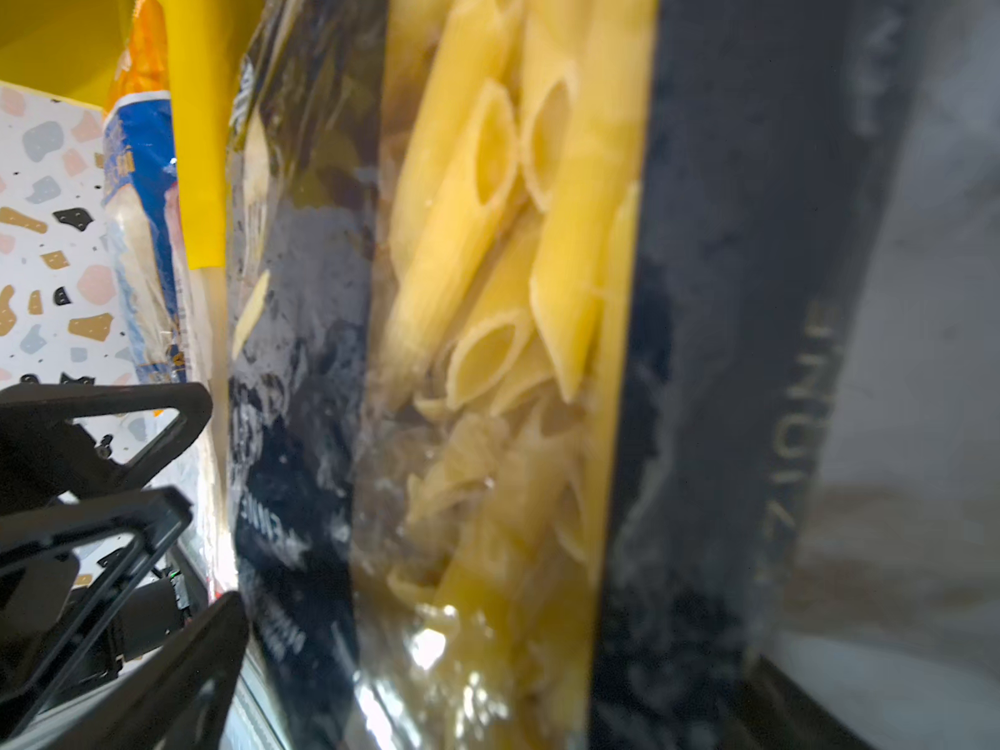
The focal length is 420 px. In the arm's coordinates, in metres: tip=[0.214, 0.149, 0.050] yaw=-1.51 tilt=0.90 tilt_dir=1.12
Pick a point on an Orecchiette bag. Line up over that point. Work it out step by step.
Orecchiette bag: pixel (142, 194)
Spot straight below the gripper: (537, 558)
Offset right in the image ~ -0.294 m
Offset up in the image ~ 0.151 m
Image right, in the arm's axes = (cos(yaw), sin(yaw)) = (cos(-1.51), sin(-1.51)) = (0.061, -0.998)
Image up, in the arm's axes = (-sin(yaw), cos(yaw)) = (0.998, 0.061)
Move = offset right * image right + offset up * image up = -0.294 * (0.061, -0.998) + 0.151 * (0.998, 0.061) = (0.133, 0.303) m
New position = tip + move = (0.214, 0.149) + (0.133, 0.303) = (0.347, 0.452) m
Length of the move = sqrt(0.133**2 + 0.303**2) = 0.331 m
Lined up already (within 0.02 m)? 0.331 >= 0.02, so no
